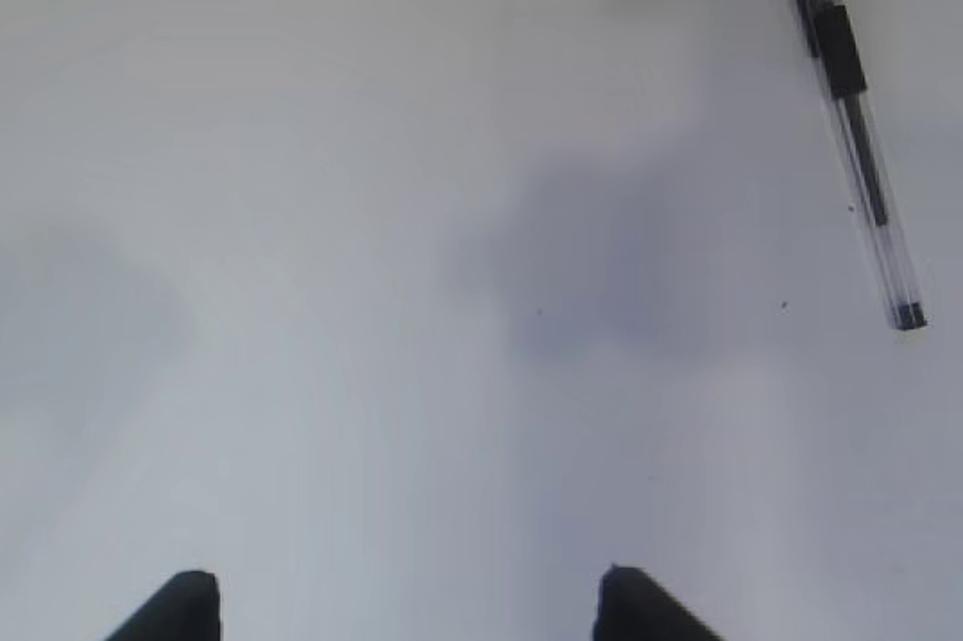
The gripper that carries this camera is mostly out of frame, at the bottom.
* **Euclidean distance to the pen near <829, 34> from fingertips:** 281 millimeters.
